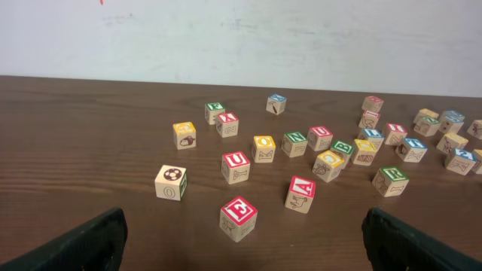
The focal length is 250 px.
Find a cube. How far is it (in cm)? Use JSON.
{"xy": [238, 215], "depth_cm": 25.8}
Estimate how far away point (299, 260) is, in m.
0.254
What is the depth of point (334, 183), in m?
0.358
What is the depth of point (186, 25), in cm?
53.2
